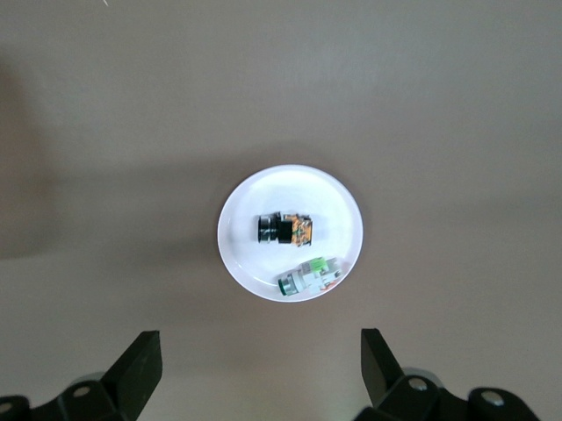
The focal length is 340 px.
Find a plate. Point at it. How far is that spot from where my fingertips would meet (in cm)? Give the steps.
Where the fingertips would meet: pixel (260, 335), depth ≈ 16.4 cm
Plate: pixel (285, 189), depth ≈ 42.7 cm
Forward = object depth − fingertip depth = 42.7 − 16.4 = 26.3 cm
Right of the fingertips ≈ 1.5 cm
Down from the fingertips ≈ -8.8 cm
Total distance = √(forward² + right² + down²) = √(26.3² + 1.5² + (-8.8)²) = 27.8 cm
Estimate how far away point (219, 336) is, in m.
0.49
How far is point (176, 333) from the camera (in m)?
0.48
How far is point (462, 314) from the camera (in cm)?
48.8
